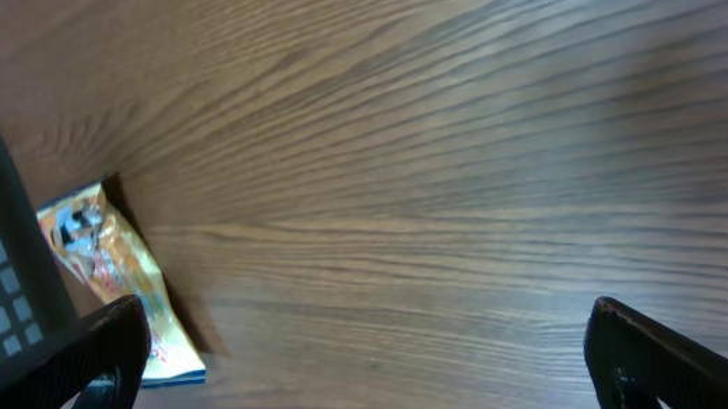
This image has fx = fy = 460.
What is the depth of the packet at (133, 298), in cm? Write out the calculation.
True span ≈ 21.6 cm
Opposite edges: (65, 197), (190, 382)
Span in the image = sqrt((190 - 65)^2 + (382 - 197)^2) = 223 px
Depth = focal length * true span / span in the image = 460 * 21.6 / 223 = 44.6 cm
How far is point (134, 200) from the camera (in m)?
0.44
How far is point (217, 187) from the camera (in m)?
0.38
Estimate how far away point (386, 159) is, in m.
0.29
